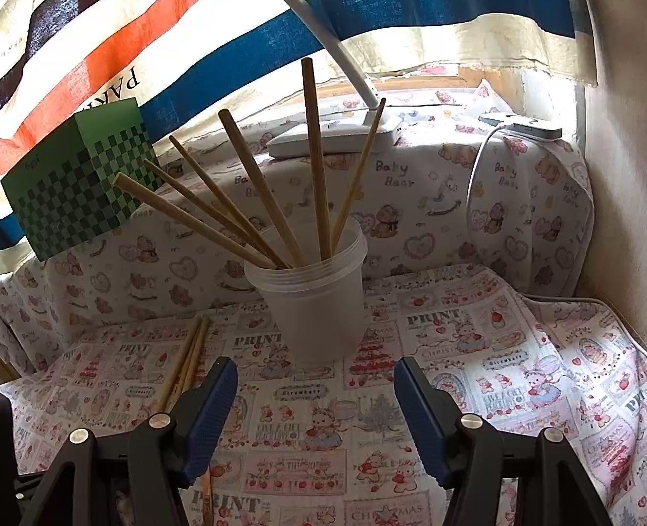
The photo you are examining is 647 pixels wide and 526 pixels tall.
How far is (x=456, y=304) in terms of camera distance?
0.902 ft

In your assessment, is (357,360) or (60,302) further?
(60,302)

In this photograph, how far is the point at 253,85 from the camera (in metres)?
0.311

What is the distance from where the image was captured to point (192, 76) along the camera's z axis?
0.297 meters

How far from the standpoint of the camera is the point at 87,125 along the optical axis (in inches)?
7.89

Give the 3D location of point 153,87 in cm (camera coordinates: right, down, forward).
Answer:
(-22.4, -24.1, 30.3)

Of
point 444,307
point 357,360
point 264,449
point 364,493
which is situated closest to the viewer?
point 364,493

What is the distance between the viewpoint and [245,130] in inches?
13.36

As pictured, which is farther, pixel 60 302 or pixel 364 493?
pixel 60 302

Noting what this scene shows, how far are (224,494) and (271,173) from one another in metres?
0.269

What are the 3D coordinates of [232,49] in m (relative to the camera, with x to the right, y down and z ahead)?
(-0.104, -0.256, 0.278)

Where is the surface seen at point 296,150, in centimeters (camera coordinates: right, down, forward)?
(-2.5, -10.8, 27.2)

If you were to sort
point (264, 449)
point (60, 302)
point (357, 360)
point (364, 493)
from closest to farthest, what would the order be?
point (364, 493)
point (264, 449)
point (357, 360)
point (60, 302)

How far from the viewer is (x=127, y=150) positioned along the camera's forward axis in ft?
0.892

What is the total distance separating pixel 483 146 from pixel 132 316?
1.503 feet

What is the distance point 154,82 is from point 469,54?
38.0 cm

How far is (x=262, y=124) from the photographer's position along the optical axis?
1.110ft

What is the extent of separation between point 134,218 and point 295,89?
234 millimetres

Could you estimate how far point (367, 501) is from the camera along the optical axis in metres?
0.139

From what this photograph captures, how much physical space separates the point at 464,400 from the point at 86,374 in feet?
1.368

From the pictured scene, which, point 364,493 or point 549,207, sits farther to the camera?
point 549,207

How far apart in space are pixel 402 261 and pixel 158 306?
0.301 metres

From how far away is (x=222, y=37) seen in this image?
267 millimetres
